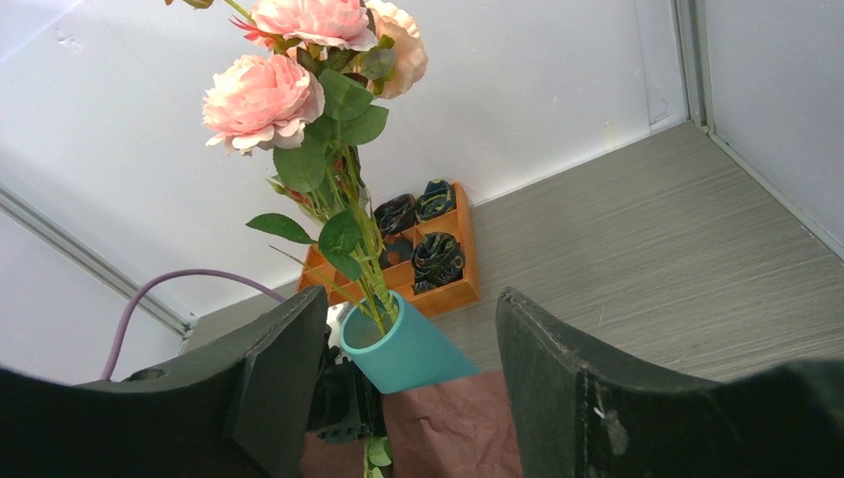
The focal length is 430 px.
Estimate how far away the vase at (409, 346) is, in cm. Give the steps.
Actual span ≈ 7.6 cm
Endpoints: (373, 383), (432, 324)
Apparent span = √((432 - 373)² + (383 - 324)²) = 83 px
Depth = focal length × actual span / apparent span = 430 × 7.6 / 83 = 39.4 cm
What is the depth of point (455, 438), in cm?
37.8
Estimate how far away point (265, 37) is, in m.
0.255
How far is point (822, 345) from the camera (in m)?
0.394
